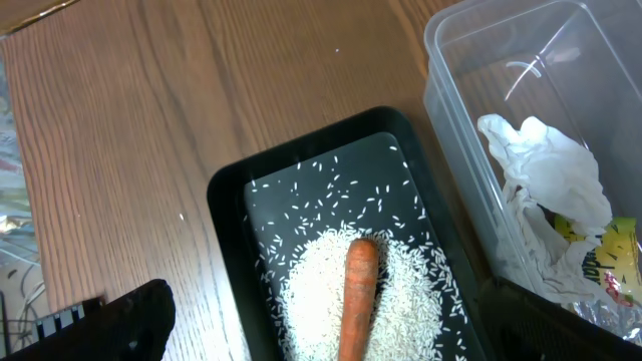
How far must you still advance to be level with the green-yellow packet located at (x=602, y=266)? approx. 12.9cm
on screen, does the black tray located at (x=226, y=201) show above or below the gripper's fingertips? above
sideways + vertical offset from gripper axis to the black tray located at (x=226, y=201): left: 9.1cm / down: 7.9cm
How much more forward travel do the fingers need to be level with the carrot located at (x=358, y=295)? approx. 12.8cm
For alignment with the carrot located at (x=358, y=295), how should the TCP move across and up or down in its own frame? right: 2.9cm / down: 12.9cm
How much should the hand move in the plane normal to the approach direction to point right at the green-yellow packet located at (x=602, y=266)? right: 22.1cm / down: 10.1cm
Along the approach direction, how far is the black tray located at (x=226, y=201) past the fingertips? approx. 19.4cm
